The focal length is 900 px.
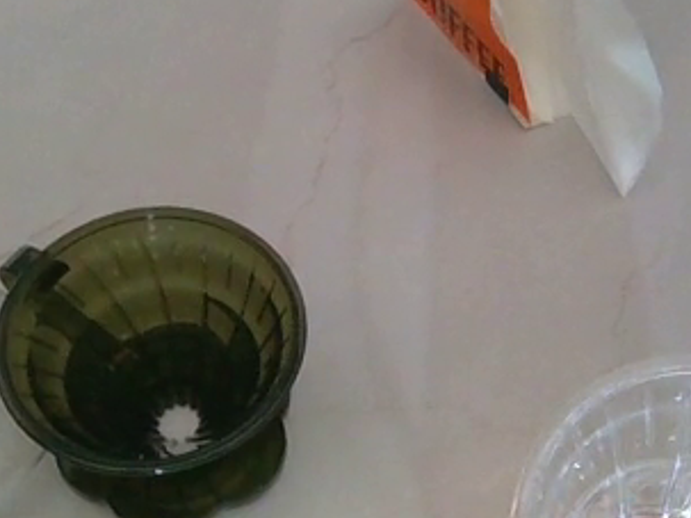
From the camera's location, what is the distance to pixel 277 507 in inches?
14.42

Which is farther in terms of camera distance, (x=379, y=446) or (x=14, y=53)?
(x=14, y=53)

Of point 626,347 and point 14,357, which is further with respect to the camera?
point 626,347

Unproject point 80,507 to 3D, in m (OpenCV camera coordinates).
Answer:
(-0.105, 0.099, 0.364)

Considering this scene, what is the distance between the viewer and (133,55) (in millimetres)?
507

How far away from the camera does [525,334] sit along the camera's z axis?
41.7 cm

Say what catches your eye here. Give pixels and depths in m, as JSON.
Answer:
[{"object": "white coffee filters", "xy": [566, 12], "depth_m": 0.424}, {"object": "dark green dripper", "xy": [156, 354], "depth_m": 0.378}]

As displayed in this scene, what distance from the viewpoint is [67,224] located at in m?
0.442

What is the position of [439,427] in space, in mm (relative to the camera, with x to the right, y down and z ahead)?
(41, 74, 389)

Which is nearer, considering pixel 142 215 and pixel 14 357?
pixel 14 357

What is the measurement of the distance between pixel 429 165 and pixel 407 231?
46 mm

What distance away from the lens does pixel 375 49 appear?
1.706ft

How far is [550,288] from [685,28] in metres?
0.224

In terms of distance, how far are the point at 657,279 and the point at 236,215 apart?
0.696 feet

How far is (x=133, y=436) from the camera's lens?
1.206ft

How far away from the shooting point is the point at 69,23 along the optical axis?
0.519 meters

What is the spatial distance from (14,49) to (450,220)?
0.257 m

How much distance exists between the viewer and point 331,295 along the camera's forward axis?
425mm
